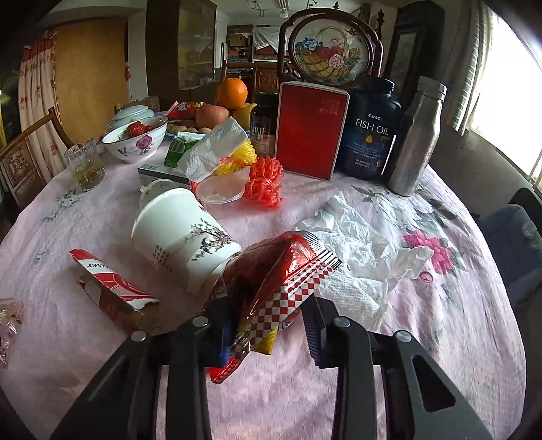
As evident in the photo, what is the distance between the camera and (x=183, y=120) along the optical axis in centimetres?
43.6

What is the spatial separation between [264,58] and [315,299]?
205.97 inches

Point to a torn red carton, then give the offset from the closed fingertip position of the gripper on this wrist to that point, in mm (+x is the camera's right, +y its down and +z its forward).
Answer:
(112,291), offset (-125, 11, -7)

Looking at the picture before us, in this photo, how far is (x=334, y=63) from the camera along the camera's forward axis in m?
0.372

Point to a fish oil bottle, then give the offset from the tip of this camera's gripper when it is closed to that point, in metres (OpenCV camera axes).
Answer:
(371, 131), offset (0.150, -0.187, 0.137)

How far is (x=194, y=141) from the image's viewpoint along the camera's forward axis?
27.3 cm

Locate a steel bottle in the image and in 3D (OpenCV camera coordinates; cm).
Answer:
(414, 139), at (22.9, -14.7, 25.4)

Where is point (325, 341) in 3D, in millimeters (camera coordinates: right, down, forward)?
(21, 43, 72)

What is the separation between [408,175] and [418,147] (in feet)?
0.178

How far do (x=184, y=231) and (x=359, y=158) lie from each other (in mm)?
284

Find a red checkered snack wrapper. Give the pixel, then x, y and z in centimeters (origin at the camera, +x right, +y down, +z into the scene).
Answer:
(281, 274), at (0.4, 1.9, 8.9)

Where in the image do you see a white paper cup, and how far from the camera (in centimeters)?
(184, 240), 15.4 centimeters

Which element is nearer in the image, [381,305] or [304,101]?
[381,305]

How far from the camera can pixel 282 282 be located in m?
0.087

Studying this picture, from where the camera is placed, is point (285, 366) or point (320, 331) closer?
point (320, 331)

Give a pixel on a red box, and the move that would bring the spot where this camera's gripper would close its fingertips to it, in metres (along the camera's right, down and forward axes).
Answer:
(310, 131), offset (0.053, -0.178, 0.143)

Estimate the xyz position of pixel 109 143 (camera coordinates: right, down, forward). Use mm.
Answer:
(-301, -161, 272)

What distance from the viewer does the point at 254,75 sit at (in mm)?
952

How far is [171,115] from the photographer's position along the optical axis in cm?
44.0

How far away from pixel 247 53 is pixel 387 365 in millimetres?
5493

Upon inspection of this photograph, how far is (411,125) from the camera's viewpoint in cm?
24.5

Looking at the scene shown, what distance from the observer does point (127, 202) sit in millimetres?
249

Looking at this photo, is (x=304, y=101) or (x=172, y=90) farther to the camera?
(x=172, y=90)
